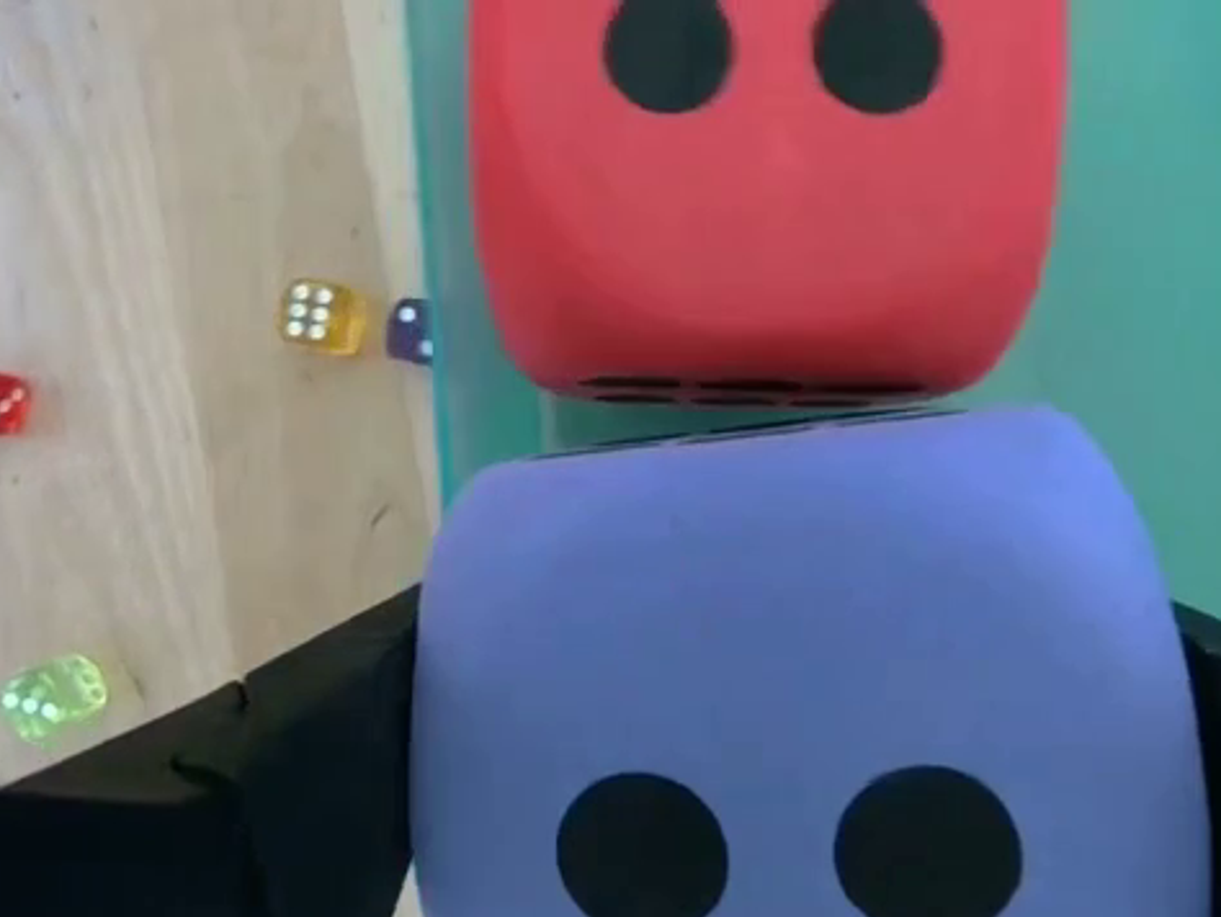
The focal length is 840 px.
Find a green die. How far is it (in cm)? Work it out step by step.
Position in the image: (52, 696)
Opposite edges: (8, 718), (100, 672)
Size in pixels = √((100 − 8)² + (718 − 672)²) = 103 px
Real size ≈ 2.3 cm
Depth = focal length × real size / size in pixels = 840 × 2.3 / 103 = 18.8 cm
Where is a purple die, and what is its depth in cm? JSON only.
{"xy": [408, 320], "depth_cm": 18.1}
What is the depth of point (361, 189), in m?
0.19
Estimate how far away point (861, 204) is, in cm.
7.9
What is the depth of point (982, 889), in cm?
7.2
